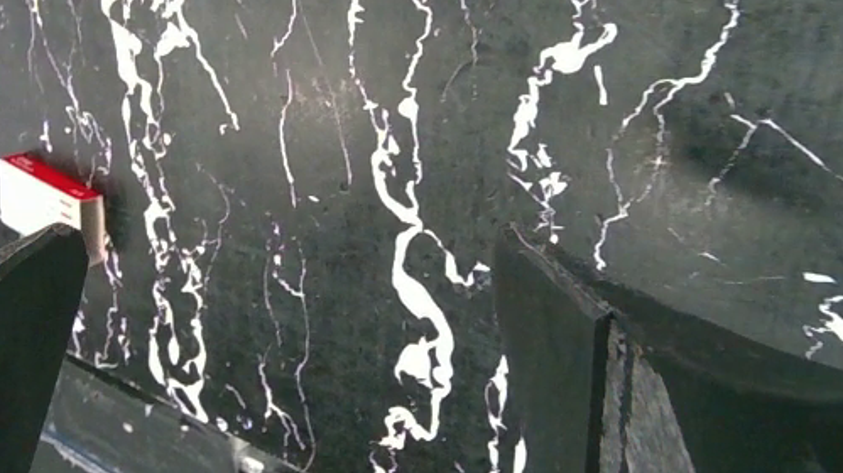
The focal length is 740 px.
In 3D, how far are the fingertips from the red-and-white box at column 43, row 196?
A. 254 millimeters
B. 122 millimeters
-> A.
